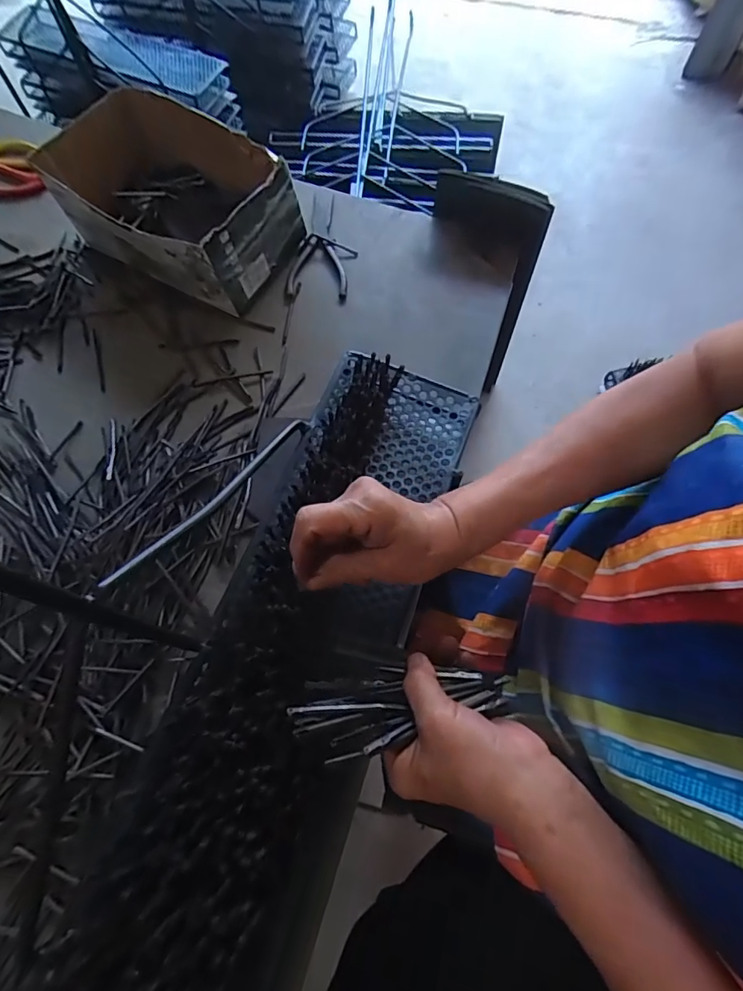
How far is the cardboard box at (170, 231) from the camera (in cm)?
61.9
